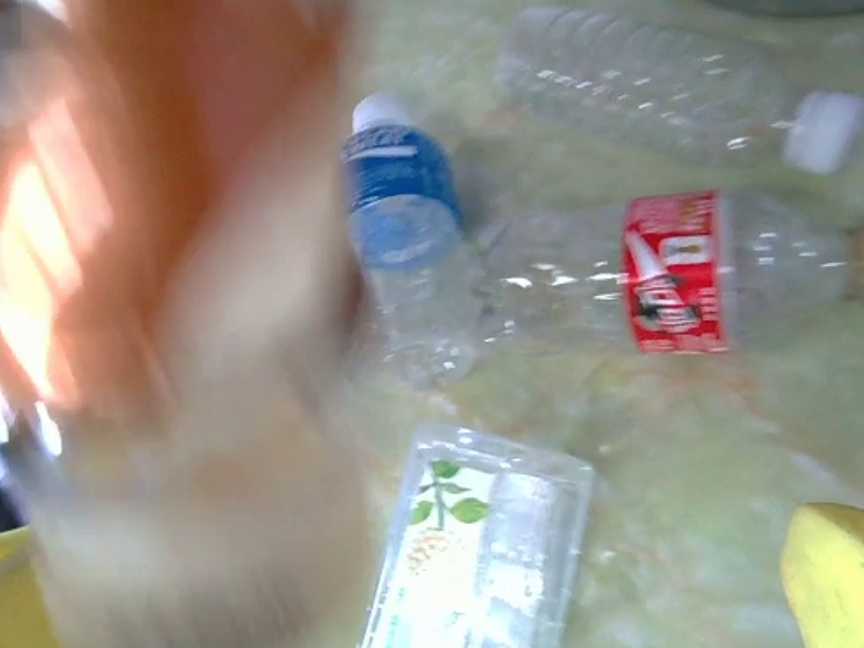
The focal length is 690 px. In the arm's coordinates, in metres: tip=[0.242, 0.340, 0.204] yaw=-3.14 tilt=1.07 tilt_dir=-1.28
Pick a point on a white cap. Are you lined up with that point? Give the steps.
White cap: pixel (829, 116)
Where the gripper would land if lowered straight down: (694, 640)
Gap right in the picture: about 0.094 m
Gap up in the picture: about 0.173 m
Picture right, in the arm's axes = (cos(yaw), sin(yaw)) = (cos(-3.14), sin(-3.14)) = (-1.000, -0.002)
Picture up, in the arm's axes = (-sin(yaw), cos(yaw)) = (0.002, -1.000)
Move = gap right * picture right + gap up * picture up = 0.094 * (-1.000, -0.002) + 0.173 * (0.002, -1.000) = (-0.094, -0.173) m
Target = tip + move = (0.242, 0.340) + (-0.094, -0.173) = (0.148, 0.167) m
Distance to move = sqrt((-0.094)^2 + (-0.173)^2) = 0.197 m
Lined up (within 0.02 m)? 0.197 >= 0.02, so no
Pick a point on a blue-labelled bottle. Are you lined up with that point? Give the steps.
Blue-labelled bottle: pixel (405, 212)
Where the gripper would land if lowered straight down: (694, 640)
Gap right in the picture: about -0.082 m
Gap up in the picture: about 0.178 m
Picture right, in the arm's axes = (cos(yaw), sin(yaw)) = (cos(-3.14), sin(-3.14)) = (-1.000, -0.002)
Picture up, in the arm's axes = (-sin(yaw), cos(yaw)) = (0.002, -1.000)
Move = gap right * picture right + gap up * picture up = -0.082 * (-1.000, -0.002) + 0.178 * (0.002, -1.000) = (0.082, -0.178) m
Target = tip + move = (0.242, 0.340) + (0.082, -0.178) = (0.324, 0.162) m
Distance to move = sqrt(0.082^2 + (-0.178)^2) = 0.196 m
Lined up (within 0.02 m)? 0.196 >= 0.02, so no
